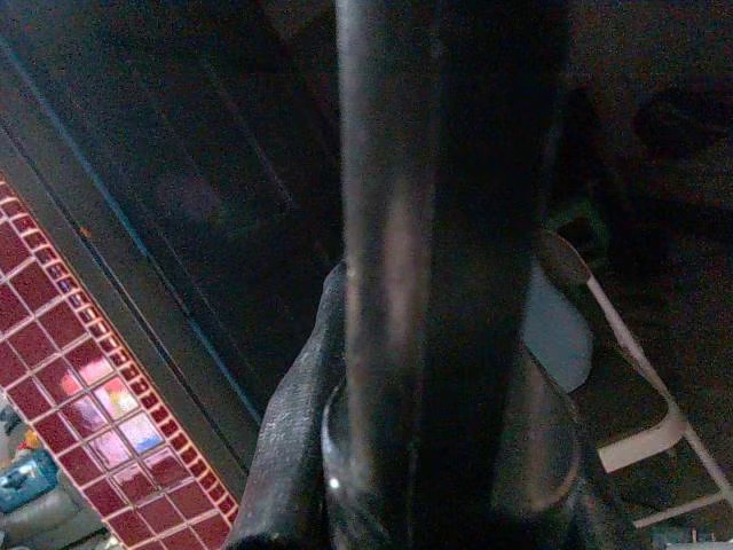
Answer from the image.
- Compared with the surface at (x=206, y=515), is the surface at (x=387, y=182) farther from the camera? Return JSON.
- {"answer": false}
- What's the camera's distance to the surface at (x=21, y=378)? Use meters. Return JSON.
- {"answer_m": 0.518}
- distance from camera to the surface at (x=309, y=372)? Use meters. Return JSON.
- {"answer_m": 0.069}
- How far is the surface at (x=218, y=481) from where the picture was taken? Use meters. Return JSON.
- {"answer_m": 0.531}
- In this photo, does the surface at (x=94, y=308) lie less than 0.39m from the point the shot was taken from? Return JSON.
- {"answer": false}
